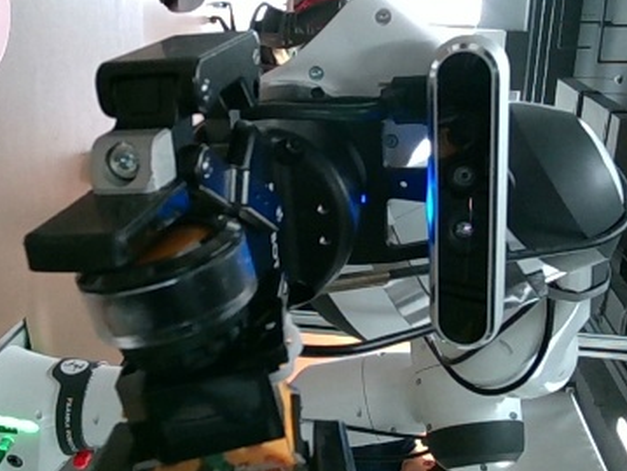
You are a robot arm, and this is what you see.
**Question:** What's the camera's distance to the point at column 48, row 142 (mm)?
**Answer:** The depth is 1034mm.

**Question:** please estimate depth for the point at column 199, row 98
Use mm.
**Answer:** Roughly 146mm from the viewpoint.

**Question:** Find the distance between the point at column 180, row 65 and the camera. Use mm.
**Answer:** 142mm.

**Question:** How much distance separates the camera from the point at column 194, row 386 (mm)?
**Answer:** About 130mm from the camera.

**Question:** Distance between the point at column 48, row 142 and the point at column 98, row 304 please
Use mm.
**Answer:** It's about 999mm.

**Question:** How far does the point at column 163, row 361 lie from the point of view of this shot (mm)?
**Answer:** Roughly 129mm.

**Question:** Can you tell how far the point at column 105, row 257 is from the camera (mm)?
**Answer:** It's 117mm away.

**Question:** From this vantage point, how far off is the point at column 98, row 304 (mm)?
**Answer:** That's 124mm.

